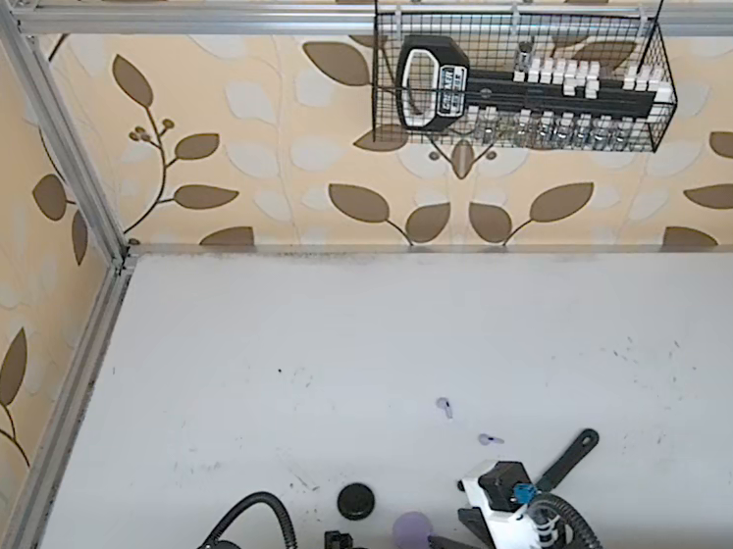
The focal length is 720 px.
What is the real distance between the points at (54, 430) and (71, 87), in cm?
49.7
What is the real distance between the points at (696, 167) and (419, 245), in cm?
46.5
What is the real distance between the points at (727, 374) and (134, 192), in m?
0.969
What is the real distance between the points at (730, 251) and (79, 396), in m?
1.080
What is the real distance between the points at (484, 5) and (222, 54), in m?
0.362
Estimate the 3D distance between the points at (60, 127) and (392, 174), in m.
0.493
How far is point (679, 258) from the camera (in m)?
1.232
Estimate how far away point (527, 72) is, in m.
0.834
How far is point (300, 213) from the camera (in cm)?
120.6
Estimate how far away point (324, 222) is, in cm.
121.5
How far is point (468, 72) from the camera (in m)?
0.834
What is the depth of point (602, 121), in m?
0.873
